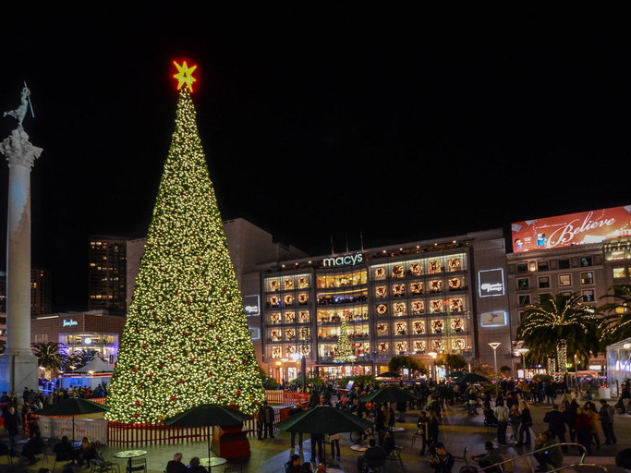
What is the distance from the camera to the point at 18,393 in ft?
124

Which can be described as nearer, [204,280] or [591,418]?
[591,418]

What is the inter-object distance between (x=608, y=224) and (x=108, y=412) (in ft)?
224

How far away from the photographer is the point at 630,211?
71410 mm

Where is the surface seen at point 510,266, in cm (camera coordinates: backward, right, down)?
(-7640, 2580, 398)

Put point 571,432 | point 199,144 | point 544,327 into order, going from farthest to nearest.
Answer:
point 544,327, point 199,144, point 571,432

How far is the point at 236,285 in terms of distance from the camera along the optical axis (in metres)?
23.2

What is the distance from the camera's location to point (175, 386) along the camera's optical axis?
20472 millimetres

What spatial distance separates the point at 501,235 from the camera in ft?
256

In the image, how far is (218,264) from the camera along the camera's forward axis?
877 inches

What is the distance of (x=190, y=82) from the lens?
24.2m

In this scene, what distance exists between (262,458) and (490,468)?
7885mm

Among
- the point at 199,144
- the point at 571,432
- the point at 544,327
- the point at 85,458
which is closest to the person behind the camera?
the point at 85,458

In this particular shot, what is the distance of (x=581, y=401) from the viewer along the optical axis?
111 ft

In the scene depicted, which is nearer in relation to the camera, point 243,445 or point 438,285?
point 243,445

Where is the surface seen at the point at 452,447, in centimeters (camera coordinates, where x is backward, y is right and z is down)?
(-1950, 462, 714)

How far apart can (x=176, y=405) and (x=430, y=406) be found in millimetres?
9425

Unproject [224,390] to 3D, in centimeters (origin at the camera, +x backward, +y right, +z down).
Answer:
(-2120, -334, 567)

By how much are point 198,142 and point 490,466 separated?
1649 cm

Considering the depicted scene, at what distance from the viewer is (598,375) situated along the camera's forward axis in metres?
52.3

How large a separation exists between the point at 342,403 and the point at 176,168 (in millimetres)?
14105

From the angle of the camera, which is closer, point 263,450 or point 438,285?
point 263,450

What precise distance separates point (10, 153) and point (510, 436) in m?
36.0
